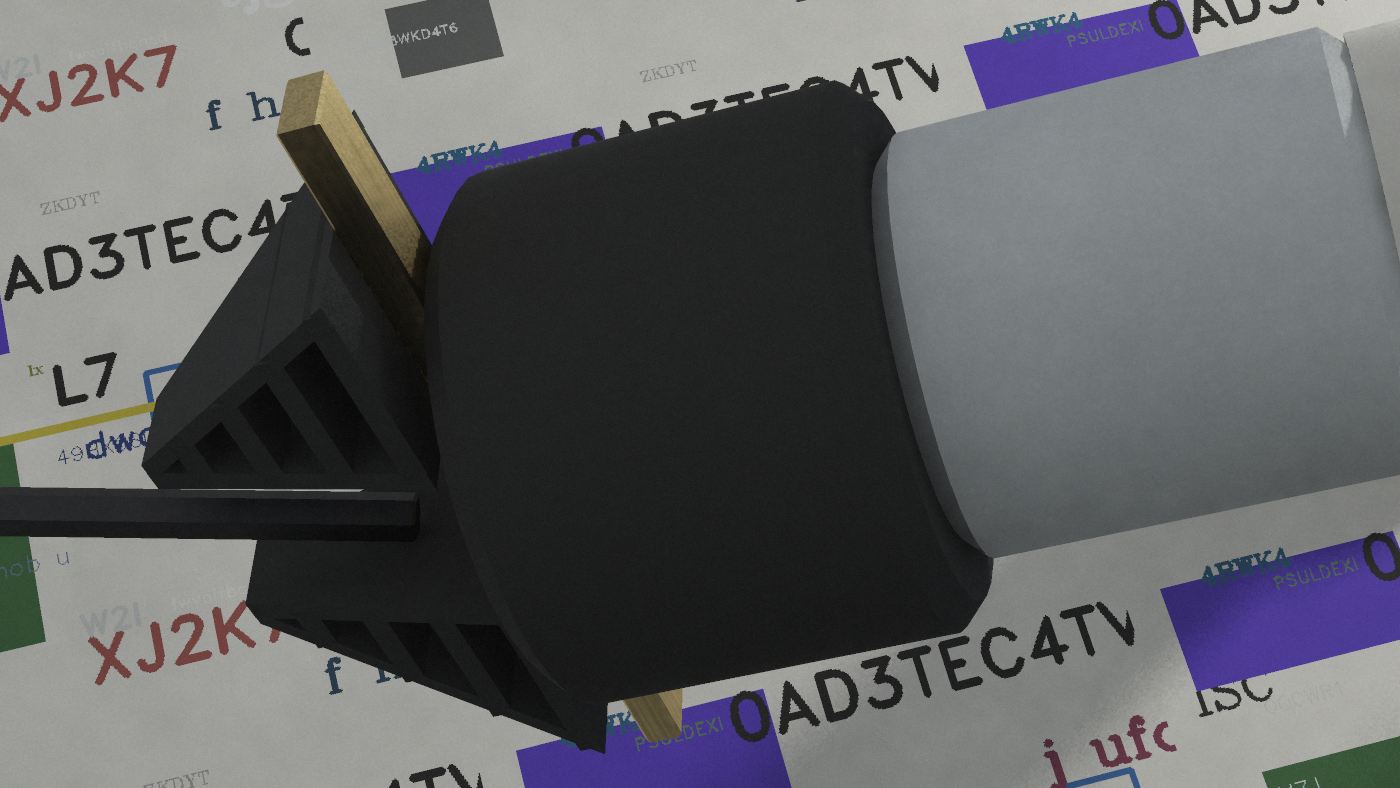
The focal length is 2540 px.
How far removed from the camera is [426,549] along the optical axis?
37.4 centimetres

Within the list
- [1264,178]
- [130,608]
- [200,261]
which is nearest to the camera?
[1264,178]

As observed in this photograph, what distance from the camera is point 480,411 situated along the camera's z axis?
323 mm

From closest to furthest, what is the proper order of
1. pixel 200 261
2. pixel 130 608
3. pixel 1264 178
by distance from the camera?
pixel 1264 178 < pixel 130 608 < pixel 200 261

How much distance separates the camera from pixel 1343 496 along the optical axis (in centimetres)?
78.8

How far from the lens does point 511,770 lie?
0.749m

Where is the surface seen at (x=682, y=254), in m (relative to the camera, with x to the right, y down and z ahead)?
(-0.002, -0.018, 0.320)

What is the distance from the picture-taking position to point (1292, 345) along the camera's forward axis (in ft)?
1.009

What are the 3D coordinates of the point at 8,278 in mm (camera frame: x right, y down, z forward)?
(-222, -37, 816)

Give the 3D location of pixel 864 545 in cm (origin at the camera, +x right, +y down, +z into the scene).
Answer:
(2.1, 1.9, 31.8)

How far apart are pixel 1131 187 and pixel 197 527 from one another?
0.481ft

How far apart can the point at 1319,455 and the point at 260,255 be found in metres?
0.145

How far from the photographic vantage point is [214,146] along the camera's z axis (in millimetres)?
837

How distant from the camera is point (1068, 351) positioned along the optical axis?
31.3 centimetres

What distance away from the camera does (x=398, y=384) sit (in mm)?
336

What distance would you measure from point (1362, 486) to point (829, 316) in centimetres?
51.7

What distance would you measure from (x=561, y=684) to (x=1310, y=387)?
10.6cm

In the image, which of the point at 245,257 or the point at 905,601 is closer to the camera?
the point at 905,601

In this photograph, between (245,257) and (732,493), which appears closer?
(732,493)

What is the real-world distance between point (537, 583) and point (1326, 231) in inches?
4.25

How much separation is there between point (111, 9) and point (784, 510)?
1.968 feet

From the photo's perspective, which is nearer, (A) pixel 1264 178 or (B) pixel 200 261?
(A) pixel 1264 178

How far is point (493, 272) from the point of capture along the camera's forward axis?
1.077 ft
